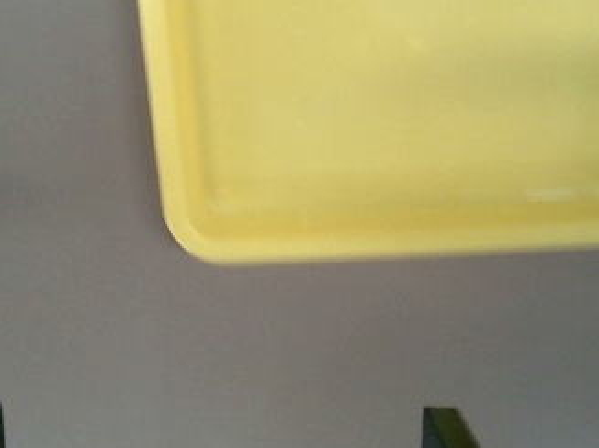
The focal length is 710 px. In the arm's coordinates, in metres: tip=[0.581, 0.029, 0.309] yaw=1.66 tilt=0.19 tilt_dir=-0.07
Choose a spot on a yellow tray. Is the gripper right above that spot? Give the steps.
Yellow tray: pixel (429, 21)
Where the gripper would land: (259, 112)
Offset right in the image ≈ 0.106 m
Offset up in the image ≈ 0.058 m
Image right, in the arm's axes = (cos(yaw), sin(yaw)) = (cos(1.66), sin(1.66)) = (-0.089, 0.996)
Image up, in the arm's axes = (-sin(yaw), cos(yaw)) = (-0.996, -0.089)
Move = offset right × image right + offset up × image up = 0.106 × (-0.089, 0.996) + 0.058 × (-0.996, -0.089) = (-0.067, 0.100) m
Target = tip + move = (0.581, 0.029) + (-0.067, 0.100) = (0.514, 0.129) m
Length of the move = √((-0.067)² + 0.100²) = 0.120 m
Lined up (within 0.02 m)? 0.120 ≥ 0.02, so no
